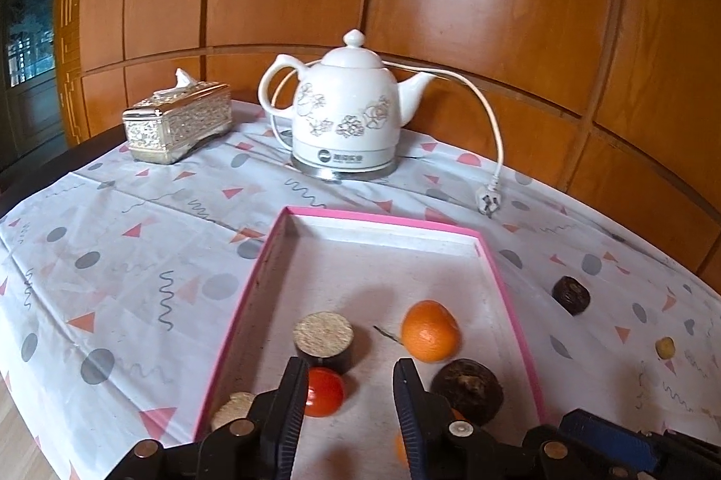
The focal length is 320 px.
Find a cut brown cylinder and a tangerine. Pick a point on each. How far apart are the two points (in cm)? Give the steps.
Cut brown cylinder: at (322, 342), depth ≈ 18.4 cm
Tangerine: at (429, 331), depth ≈ 19.0 cm
Offset in the image plane ≈ 6.4 cm
Depth offset = 19.0 − 18.4 = 0.6 cm
Total distance = √(offset in the image plane² + depth offset²) = √(6.4² + 0.6²) = 6.4 cm
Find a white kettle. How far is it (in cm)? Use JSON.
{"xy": [346, 120], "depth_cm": 35.0}
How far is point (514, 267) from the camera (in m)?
0.291
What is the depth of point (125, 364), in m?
0.180
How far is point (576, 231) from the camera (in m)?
0.387
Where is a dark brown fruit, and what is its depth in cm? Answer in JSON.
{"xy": [472, 385], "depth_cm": 16.8}
